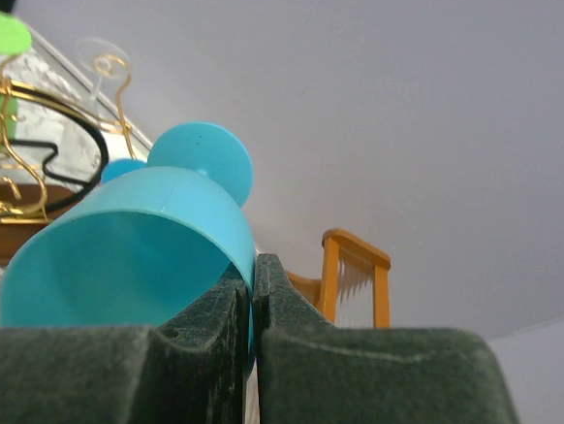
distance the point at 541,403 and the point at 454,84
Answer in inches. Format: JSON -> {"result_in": 18.1}
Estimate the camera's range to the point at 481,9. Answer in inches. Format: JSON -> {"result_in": 18.1}
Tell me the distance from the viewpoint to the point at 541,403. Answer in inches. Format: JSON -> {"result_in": 21.3}
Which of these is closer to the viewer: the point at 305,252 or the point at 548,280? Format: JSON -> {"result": "point at 548,280"}
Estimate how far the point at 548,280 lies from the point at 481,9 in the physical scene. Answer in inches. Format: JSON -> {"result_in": 16.0}
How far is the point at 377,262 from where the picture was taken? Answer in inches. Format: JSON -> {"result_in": 20.7}
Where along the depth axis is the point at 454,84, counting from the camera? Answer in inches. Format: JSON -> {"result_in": 20.1}
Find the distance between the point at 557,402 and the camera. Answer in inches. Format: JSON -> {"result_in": 20.6}
